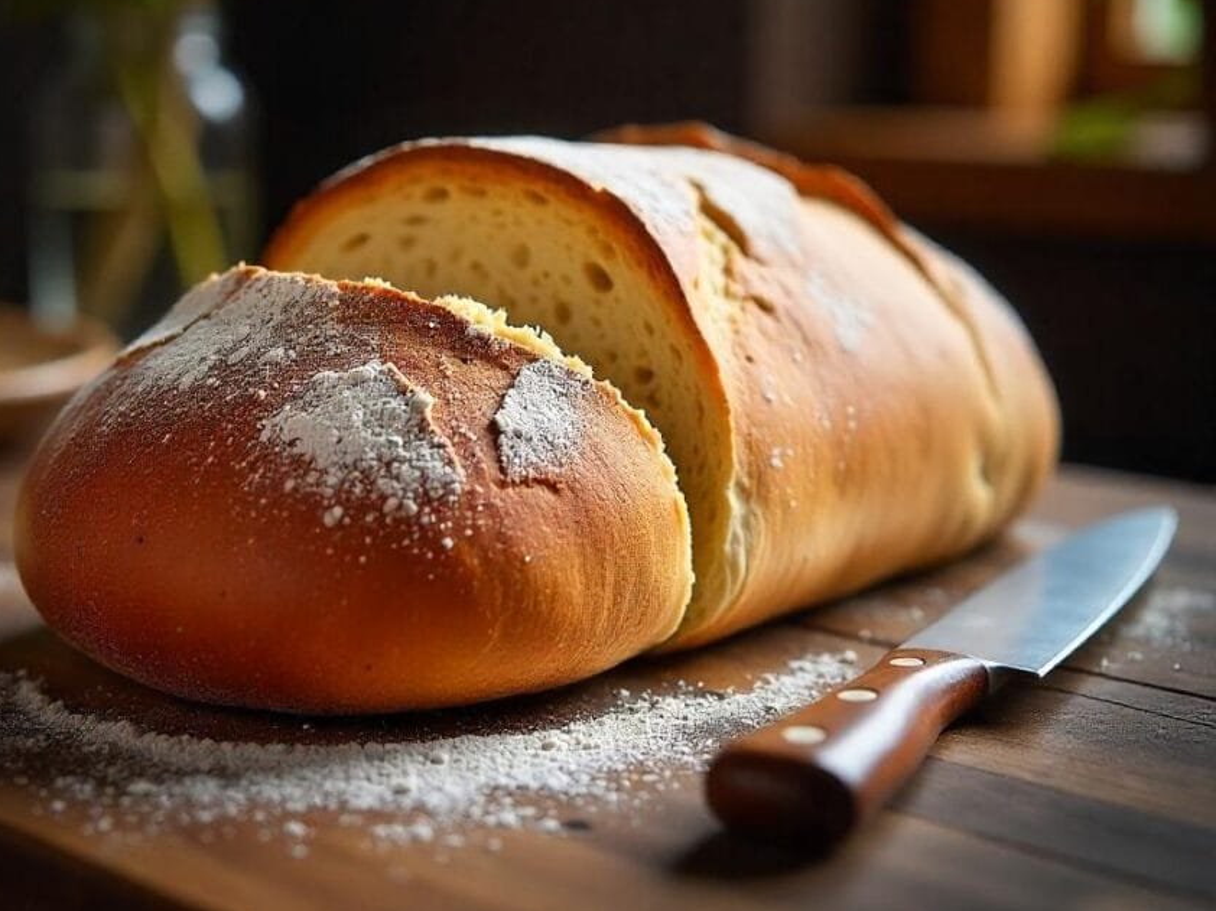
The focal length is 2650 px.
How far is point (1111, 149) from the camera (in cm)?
107.3
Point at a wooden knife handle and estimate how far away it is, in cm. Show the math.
Pixel: (844, 748)
Opposite edges: (722, 819), (982, 666)
Apparent size = sqrt((982 - 722)**2 + (819 - 666)**2) = 302 px
True size ~ 5.9 cm
Depth = focal length * true size / apparent size = 2650 * 5.9 / 302 = 51.8 cm
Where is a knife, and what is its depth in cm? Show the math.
Pixel: (929, 685)
Opposite edges: (730, 826), (1173, 516)
Apparent size = sqrt((1173 - 730)**2 + (826 - 516)**2) = 541 px
True size ~ 11.4 cm
Depth = focal length * true size / apparent size = 2650 * 11.4 / 541 = 55.8 cm
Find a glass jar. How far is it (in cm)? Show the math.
Pixel: (113, 171)
Opposite edges: (68, 321), (195, 2)
Apparent size = sqrt((195 - 68)**2 + (321 - 2)**2) = 343 px
True size ~ 14.7 cm
Depth = focal length * true size / apparent size = 2650 * 14.7 / 343 = 113.6 cm
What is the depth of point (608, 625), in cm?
57.5
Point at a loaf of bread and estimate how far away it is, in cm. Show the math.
Pixel: (513, 442)
Opposite edges: (18, 532), (1023, 331)
Apparent size = sqrt((1023 - 18)**2 + (532 - 331)**2) = 1025 px
True size ~ 23.2 cm
Depth = focal length * true size / apparent size = 2650 * 23.2 / 1025 = 60.0 cm
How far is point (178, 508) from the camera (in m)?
0.567
